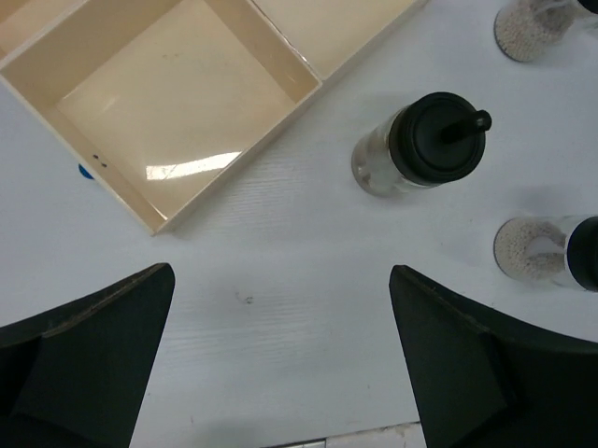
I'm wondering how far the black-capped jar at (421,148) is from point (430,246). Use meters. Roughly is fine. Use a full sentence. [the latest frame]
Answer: The actual distance between point (430,246) and the black-capped jar at (421,148) is close to 0.15 m.
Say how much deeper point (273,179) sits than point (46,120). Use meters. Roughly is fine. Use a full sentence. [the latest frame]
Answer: How much farther point (273,179) is than point (46,120) from the camera: 0.10 m.
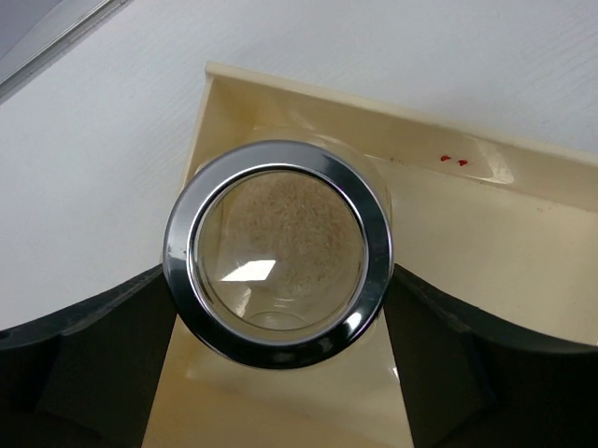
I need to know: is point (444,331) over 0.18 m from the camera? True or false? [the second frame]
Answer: False.
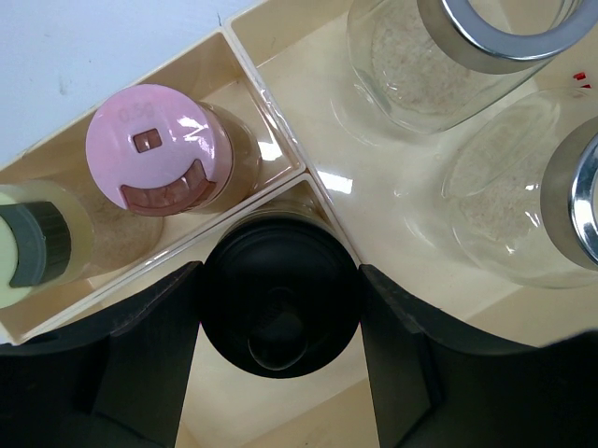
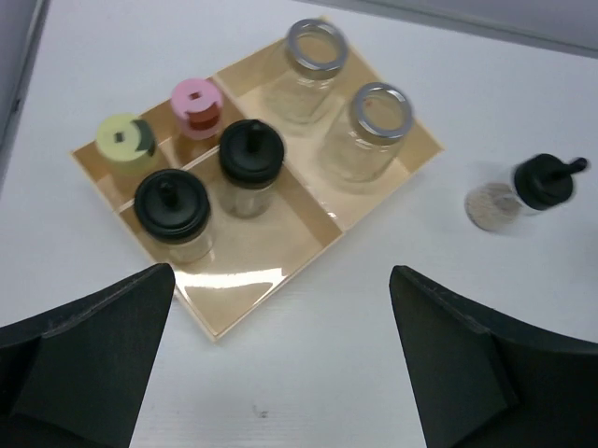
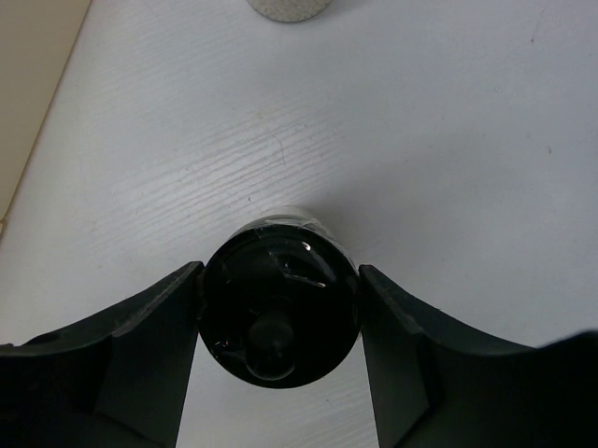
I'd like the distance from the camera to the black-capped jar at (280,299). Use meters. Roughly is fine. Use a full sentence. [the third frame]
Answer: Seen from the camera, the black-capped jar at (280,299) lies at a depth of 0.11 m.
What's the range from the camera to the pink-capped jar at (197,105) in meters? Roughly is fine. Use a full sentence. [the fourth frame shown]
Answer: The pink-capped jar at (197,105) sits 0.33 m from the camera.
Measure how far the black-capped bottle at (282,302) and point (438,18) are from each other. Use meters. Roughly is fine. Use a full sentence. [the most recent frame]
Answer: A string stretched from the black-capped bottle at (282,302) to point (438,18) would measure 0.21 m.
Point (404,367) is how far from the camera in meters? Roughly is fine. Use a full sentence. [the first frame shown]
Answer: The camera is separated from point (404,367) by 0.35 m.
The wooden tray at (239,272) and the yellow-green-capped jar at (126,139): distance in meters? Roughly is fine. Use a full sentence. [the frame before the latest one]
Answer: In the real scene, the wooden tray at (239,272) and the yellow-green-capped jar at (126,139) are separated by 0.18 m, point to point.
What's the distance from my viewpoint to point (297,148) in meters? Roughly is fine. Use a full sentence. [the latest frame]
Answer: Looking through the camera, point (297,148) is about 0.23 m away.
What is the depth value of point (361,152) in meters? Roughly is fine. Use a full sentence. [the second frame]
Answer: Point (361,152) appears at a camera distance of 0.20 m.
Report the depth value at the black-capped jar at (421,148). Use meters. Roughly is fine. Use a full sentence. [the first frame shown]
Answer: The camera is separated from the black-capped jar at (421,148) by 0.24 m.
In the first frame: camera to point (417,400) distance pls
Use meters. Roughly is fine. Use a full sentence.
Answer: From the lens, point (417,400) is about 0.12 m away.
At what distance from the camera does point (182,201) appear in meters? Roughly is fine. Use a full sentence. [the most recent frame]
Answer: The camera's distance to point (182,201) comes out to 0.23 m.
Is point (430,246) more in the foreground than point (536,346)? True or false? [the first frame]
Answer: False.
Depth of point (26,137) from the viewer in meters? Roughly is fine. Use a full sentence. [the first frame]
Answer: The range from the camera to point (26,137) is 0.30 m.
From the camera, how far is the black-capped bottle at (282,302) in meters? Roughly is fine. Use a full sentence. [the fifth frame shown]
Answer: The image puts the black-capped bottle at (282,302) at a depth of 0.12 m.
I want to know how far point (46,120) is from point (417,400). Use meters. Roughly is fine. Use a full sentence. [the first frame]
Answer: The segment joining point (46,120) and point (417,400) has a length of 0.27 m.
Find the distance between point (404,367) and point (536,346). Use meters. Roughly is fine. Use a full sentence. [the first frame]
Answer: The 3D distance between point (404,367) and point (536,346) comes to 0.31 m.
